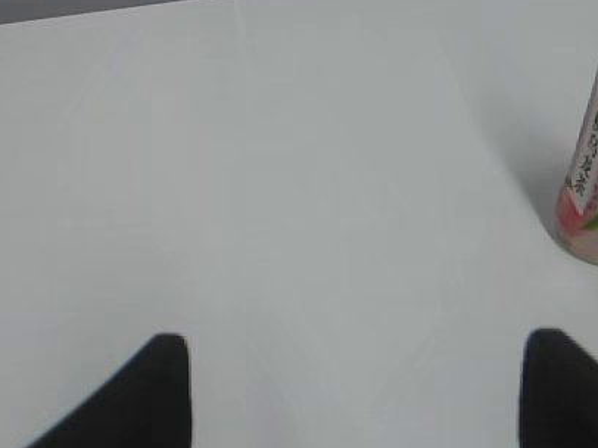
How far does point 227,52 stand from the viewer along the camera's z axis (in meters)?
0.594

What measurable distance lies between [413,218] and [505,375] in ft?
0.391

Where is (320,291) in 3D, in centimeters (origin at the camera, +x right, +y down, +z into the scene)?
(1.3, 3.9, 42.2)

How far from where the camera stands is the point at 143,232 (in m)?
0.458

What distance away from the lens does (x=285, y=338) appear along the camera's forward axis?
0.401m

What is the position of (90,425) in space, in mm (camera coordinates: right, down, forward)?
(-25, 24, 90)

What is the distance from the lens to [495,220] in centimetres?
45.6

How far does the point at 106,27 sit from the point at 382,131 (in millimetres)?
267

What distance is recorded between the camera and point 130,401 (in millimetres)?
96

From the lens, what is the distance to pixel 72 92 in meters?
0.560

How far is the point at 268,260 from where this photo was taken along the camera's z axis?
439 mm

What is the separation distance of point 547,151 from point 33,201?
0.348 m

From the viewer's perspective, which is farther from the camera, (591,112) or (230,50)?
(230,50)

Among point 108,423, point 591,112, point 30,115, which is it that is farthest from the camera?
point 30,115

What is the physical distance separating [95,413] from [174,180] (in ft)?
1.328

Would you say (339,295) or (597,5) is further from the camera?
(597,5)

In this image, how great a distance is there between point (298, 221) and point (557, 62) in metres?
0.274

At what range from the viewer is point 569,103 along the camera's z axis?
21.08 inches

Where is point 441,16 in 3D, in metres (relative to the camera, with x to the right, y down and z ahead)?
(0.126, -0.184, 0.625)

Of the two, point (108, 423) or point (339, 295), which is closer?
point (108, 423)

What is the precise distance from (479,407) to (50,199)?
29.5 centimetres

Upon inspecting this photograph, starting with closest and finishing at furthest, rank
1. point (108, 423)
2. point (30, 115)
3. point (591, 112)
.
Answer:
point (108, 423)
point (591, 112)
point (30, 115)

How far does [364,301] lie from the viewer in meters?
0.416
